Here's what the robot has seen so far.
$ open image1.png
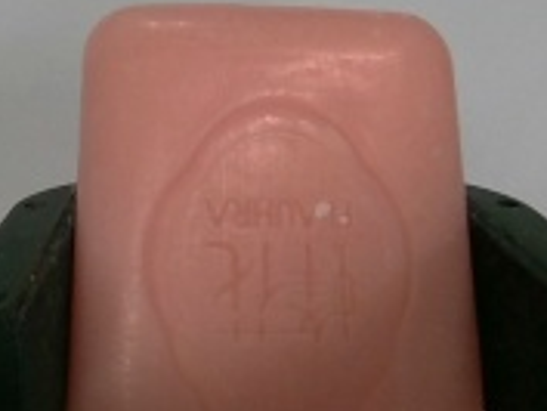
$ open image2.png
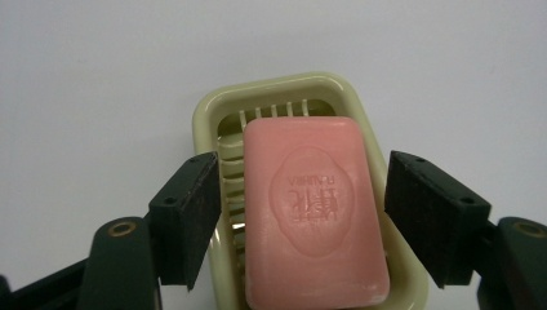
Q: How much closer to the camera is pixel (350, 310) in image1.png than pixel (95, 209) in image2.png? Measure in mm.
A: 71 millimetres
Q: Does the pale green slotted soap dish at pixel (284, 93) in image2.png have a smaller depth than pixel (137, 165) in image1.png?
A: no
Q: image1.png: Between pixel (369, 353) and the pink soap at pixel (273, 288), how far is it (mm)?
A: 13 millimetres
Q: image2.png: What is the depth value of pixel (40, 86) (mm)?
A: 176 millimetres
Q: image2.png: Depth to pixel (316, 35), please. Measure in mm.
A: 198 millimetres
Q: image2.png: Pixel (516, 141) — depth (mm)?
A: 170 millimetres
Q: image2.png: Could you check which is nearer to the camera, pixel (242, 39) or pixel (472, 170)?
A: pixel (472, 170)
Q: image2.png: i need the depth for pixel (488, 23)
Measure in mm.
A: 205 millimetres
